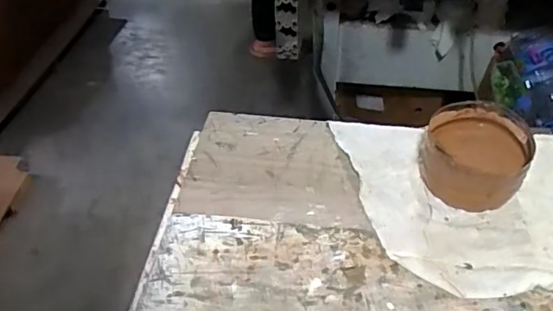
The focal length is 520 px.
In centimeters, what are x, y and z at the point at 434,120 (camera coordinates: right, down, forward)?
(17.2, -3.8, 56.6)

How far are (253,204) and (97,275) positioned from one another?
138.6cm

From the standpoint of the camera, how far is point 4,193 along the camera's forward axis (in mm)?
1877

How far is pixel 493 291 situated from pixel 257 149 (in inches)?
11.77

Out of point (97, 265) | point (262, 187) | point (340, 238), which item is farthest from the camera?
point (97, 265)

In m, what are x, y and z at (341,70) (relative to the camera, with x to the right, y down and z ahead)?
(0.213, -0.278, 1.696)

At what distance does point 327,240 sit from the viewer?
1.719 ft

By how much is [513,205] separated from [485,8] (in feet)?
3.23

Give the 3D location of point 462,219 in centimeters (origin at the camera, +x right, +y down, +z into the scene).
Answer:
(19.1, 6.6, 53.3)

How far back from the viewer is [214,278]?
0.50m

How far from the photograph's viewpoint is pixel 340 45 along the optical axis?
1.61 meters

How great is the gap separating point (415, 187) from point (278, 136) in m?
0.17

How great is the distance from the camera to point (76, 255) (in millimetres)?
1806

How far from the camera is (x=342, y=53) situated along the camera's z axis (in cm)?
163.8

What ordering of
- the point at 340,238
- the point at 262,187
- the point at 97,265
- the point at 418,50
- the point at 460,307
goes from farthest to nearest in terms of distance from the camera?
the point at 97,265 → the point at 418,50 → the point at 262,187 → the point at 340,238 → the point at 460,307

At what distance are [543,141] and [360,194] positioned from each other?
232 mm

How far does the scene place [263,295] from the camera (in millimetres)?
483

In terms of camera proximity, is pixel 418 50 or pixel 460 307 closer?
pixel 460 307

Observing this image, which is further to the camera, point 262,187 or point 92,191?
point 92,191

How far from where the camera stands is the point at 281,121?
65.9cm

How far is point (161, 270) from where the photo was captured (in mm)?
504

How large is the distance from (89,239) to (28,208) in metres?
0.33

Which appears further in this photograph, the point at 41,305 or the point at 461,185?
the point at 41,305
